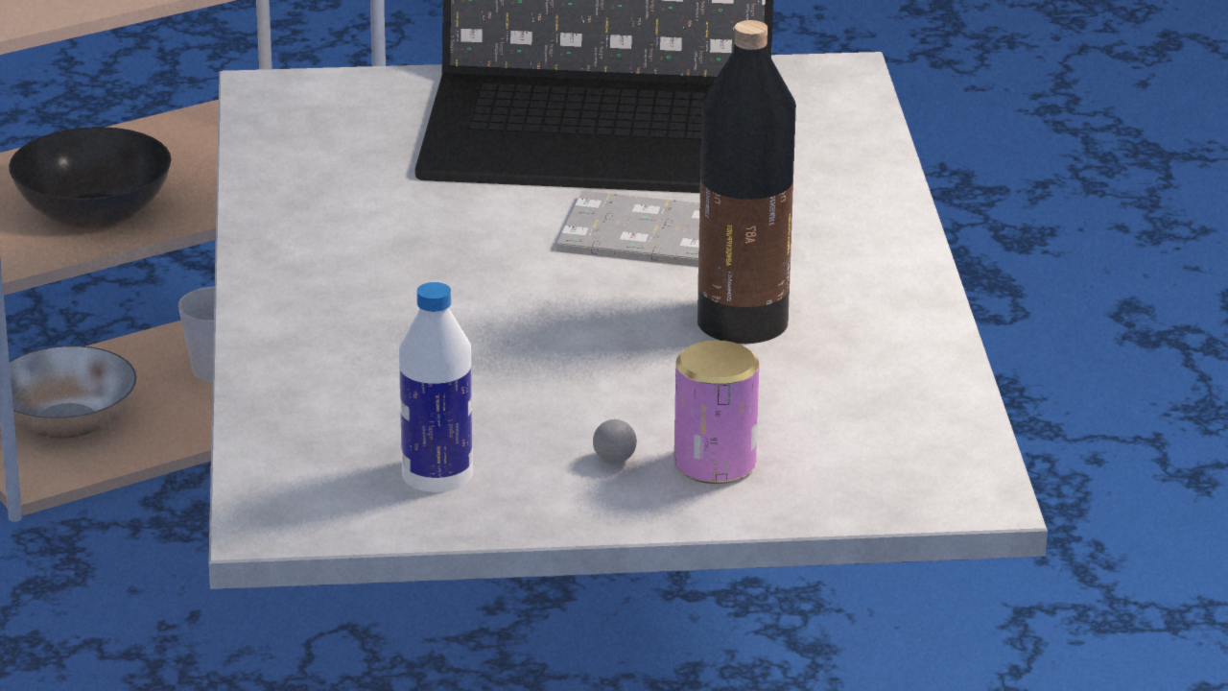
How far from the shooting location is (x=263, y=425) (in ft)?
11.05

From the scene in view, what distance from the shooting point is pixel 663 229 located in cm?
368.8

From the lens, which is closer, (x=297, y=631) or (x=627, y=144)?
(x=627, y=144)

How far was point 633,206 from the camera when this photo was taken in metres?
3.73

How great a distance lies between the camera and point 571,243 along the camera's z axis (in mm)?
3661

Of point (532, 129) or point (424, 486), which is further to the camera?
point (532, 129)

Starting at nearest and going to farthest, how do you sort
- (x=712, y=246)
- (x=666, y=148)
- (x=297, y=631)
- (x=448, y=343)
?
(x=448, y=343) → (x=712, y=246) → (x=666, y=148) → (x=297, y=631)

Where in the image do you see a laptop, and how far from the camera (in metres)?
(578,91), 3.955 metres

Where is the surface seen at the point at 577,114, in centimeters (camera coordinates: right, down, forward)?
(-3.9, -24.5, 390.6)

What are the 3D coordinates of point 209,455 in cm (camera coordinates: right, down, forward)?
(-49.7, 13.5, 451.9)

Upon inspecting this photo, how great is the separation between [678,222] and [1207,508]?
104.1 centimetres

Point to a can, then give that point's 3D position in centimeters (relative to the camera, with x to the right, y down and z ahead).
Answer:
(716, 412), at (9.0, 5.9, 324.5)

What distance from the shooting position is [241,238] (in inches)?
145.05

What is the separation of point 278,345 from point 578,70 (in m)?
0.63

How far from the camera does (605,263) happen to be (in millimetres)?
3645

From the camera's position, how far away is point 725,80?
11.159 feet

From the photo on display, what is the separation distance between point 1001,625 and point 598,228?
83.1 centimetres

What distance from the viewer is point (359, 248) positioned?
12.036 feet

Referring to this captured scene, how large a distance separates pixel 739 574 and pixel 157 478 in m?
0.73
